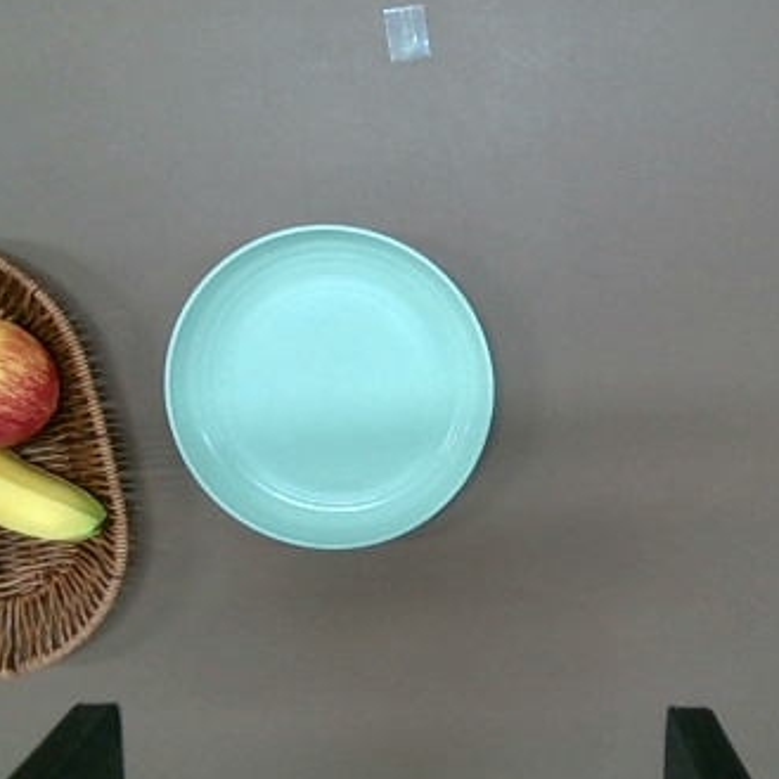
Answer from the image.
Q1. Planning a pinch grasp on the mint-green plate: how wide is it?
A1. 0.196 meters.

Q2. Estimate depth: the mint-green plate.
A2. 0.571 meters.

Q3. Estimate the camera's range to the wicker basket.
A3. 0.592 meters.

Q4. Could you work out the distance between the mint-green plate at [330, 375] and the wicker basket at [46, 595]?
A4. 0.236 meters.

